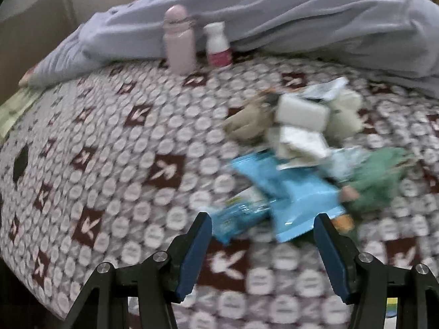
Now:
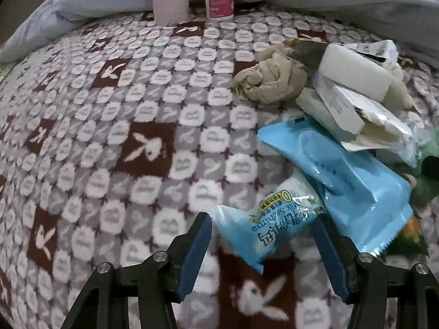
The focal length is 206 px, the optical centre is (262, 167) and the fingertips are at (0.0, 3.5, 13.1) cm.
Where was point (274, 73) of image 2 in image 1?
[247, 119]
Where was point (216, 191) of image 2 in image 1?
[207, 197]
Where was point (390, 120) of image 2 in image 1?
[309, 147]
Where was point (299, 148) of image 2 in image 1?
[257, 170]
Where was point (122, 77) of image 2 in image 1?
[147, 119]
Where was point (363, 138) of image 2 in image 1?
[297, 160]
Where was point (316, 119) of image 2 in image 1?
[273, 149]
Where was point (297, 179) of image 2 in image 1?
[252, 190]
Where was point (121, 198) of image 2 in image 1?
[148, 200]
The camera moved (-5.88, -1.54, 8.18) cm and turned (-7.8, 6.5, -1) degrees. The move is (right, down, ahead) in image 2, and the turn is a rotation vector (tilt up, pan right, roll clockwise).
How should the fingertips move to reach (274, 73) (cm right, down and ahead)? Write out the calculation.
Match in image 1: (247, 119)
Lens distortion: small
Corrected for the turn = (247, 119) rotated by (7.8, -6.5, 1) degrees = (223, 87)
Disparity in x = 223 - 274 = -51 px
Pixels from centre = 223 - 262 = -39 px
Depth = (focal length * move right - pixels from centre * move ahead) / disparity = (206 * (-5.88) - (-39) * 8.18) / (-51) = (-1211.28 - (-319.02)) / (-51) = -892.26 / (-51) = 17.5 cm
Right of the camera: about 1.2 cm
Down from the camera: about -8.7 cm
From the fingertips = (right, down, depth) - fingertips = (1.2, -8.7, 17.5) - (0.0, 3.5, 13.1) = (1.2, -12.2, 4.4) cm
Between the fingers? no
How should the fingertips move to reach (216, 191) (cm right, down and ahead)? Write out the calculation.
Match in image 1: (207, 197)
Lens distortion: small
Corrected for the turn = (207, 197) rotated by (7.8, -6.5, 1) degrees = (181, 168)
Disparity in x = 181 - 216 = -35 px
Pixels from centre = 181 - 262 = -81 px
Depth = (focal length * move right - pixels from centre * move ahead) / disparity = (206 * (-5.88) - (-81) * 8.18) / (-35) = (-1211.28 - (-662.58)) / (-35) = -548.7 / (-35) = 15.7 cm
Right of the camera = (x - centre x) * depth / focal length = (216 - 262) * 15.7 / 206 = -3.5 cm
Down from the camera = (y - centre y) * depth / focal length = (191 - 167) * 15.7 / 206 = 1.8 cm
From the fingertips = (right, down, depth) - fingertips = (-3.5, 1.8, 15.7) - (0.0, 3.5, 13.1) = (-3.5, -1.7, 2.6) cm
Between the fingers? no
